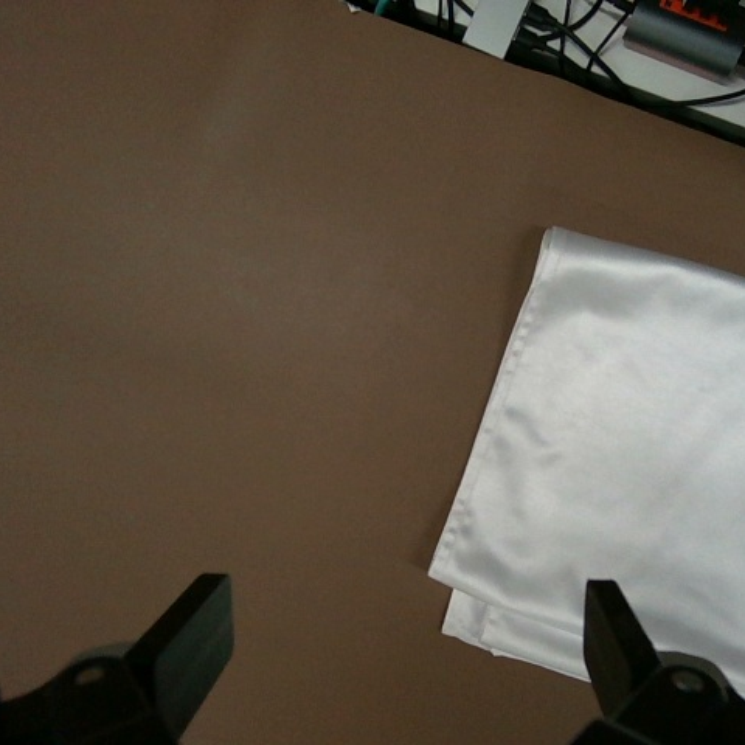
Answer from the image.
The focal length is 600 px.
left or right from the fingertips to the cloth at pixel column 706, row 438	right
forward gripper travel left to the cloth	0.34 meters
